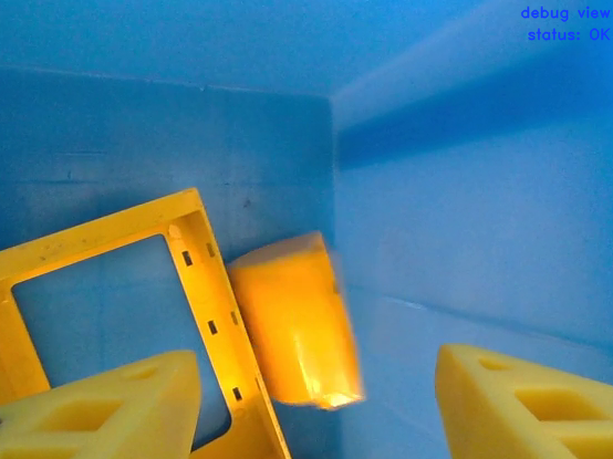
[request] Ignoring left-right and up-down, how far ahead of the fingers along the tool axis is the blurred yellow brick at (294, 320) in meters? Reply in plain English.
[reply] Close to 0.032 meters.
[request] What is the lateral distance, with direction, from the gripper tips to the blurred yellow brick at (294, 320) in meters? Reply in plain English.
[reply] Something like 0.006 meters left.
